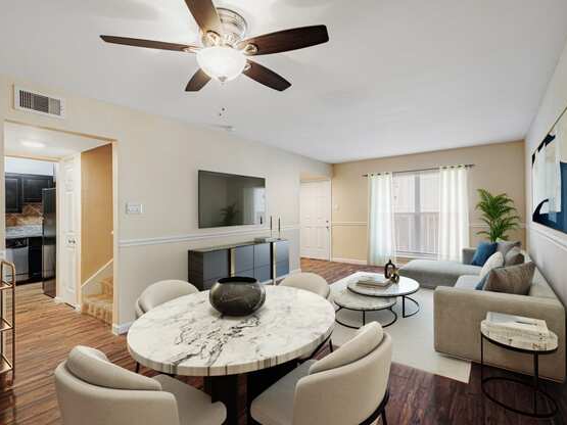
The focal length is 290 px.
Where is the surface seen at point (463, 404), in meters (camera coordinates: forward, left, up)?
(1.88, -1.18, -1.25)

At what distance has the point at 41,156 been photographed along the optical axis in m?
4.21

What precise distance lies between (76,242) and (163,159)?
1.83 m

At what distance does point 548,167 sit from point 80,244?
5330 millimetres

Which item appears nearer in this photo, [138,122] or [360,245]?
[138,122]

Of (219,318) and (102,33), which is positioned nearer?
(219,318)

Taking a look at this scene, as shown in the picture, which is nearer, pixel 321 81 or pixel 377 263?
pixel 321 81

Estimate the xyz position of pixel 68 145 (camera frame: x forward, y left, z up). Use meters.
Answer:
(3.65, 2.74, 0.85)

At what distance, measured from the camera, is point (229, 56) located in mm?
1495

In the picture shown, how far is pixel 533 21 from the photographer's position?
1.77m

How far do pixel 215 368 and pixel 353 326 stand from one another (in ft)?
7.68

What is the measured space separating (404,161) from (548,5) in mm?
4502

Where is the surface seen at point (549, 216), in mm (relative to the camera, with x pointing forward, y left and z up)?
(2553, -2360, -32)

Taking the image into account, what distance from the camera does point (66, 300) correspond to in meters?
4.07

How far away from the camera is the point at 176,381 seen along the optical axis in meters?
1.40

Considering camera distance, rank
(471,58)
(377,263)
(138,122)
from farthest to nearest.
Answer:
(377,263) > (138,122) > (471,58)

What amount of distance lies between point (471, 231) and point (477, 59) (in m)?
4.05

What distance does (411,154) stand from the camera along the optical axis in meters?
5.91

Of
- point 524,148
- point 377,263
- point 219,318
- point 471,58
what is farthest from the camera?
point 377,263

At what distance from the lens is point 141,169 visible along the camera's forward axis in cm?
324

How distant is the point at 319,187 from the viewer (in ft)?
23.9

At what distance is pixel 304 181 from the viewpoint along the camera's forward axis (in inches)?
292

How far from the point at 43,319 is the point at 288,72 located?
3.96m
